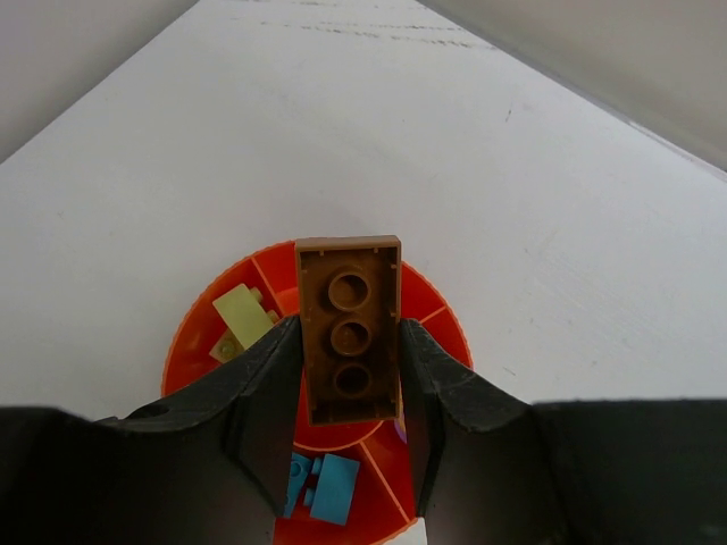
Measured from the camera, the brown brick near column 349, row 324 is 14.1 cm away.
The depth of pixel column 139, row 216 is 32.4 cm.
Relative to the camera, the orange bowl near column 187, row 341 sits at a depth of 22.1 cm.
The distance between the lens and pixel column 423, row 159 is 36.9 cm.
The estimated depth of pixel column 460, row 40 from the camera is 42.0 cm.
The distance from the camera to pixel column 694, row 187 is 39.5 cm.
